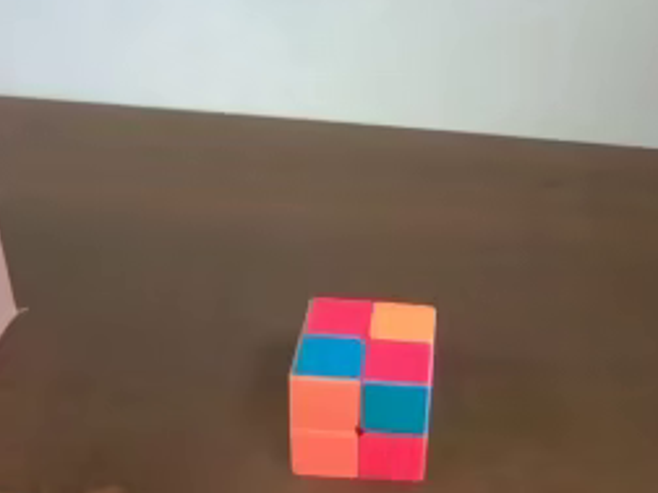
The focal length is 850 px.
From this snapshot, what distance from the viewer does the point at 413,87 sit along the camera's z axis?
23.99 inches

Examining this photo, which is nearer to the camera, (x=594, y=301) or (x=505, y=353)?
(x=505, y=353)

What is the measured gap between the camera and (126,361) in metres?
0.392

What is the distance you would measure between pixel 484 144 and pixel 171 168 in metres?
0.216

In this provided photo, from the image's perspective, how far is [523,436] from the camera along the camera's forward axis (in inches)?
13.70

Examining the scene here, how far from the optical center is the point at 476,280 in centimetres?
45.0

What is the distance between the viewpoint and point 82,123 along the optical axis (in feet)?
2.008

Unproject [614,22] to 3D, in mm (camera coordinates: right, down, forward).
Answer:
(198, -156, 563)

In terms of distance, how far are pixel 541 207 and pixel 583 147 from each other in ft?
0.358

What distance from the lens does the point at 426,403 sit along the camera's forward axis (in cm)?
30.6

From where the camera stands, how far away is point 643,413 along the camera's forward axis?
36.0 centimetres

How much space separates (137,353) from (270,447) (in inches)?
3.39

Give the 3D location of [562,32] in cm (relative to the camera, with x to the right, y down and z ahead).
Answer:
(16.3, -15.0, 57.2)

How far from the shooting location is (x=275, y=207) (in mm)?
515

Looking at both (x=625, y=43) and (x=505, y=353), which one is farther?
(x=625, y=43)

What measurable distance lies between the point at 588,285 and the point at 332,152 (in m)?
0.211

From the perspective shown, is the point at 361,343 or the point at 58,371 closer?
the point at 361,343
